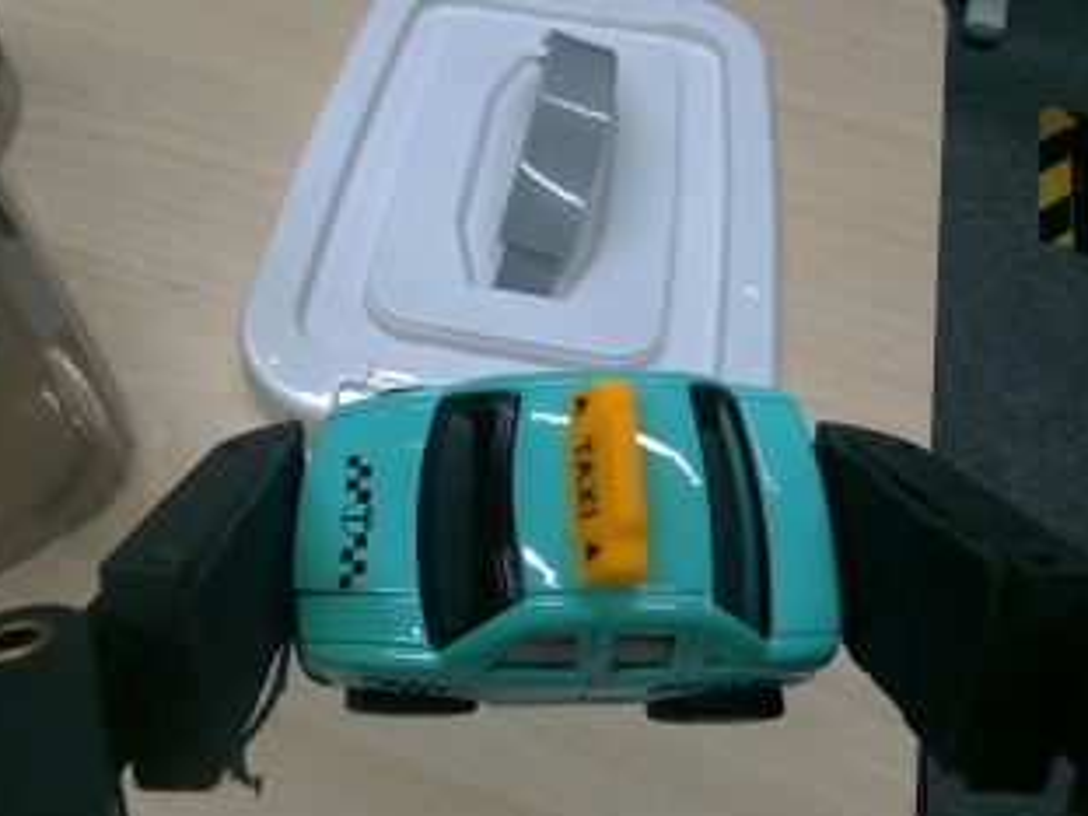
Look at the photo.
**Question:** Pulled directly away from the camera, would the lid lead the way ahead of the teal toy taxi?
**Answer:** Yes.

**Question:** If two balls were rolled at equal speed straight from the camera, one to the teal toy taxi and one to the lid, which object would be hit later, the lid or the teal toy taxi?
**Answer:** The lid.

